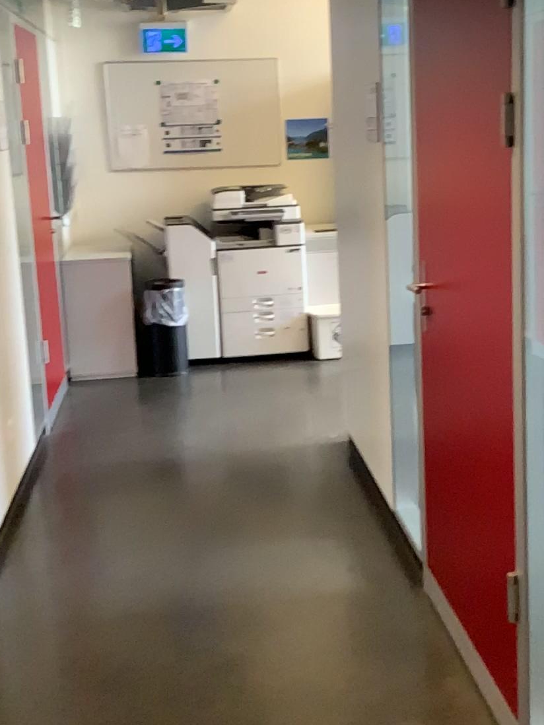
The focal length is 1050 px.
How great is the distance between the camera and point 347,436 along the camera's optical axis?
4.97m

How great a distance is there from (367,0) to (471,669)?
8.07ft

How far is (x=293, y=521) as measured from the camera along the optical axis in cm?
423

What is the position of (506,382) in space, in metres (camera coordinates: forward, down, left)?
(2.48, 0.05, -0.56)

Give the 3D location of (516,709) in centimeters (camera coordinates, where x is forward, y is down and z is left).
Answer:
(270, 88, -62)

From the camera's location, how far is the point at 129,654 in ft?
10.7

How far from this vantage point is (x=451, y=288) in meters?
2.76

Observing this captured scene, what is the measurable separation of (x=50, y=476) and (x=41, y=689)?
1.84 metres

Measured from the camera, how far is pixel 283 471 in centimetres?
480

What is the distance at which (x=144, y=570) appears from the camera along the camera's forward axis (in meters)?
3.85

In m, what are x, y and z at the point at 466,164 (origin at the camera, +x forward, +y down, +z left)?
(2.58, -0.49, -0.49)

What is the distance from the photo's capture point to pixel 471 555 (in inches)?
111

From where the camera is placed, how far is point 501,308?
246cm

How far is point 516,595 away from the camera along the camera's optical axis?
8.53 ft
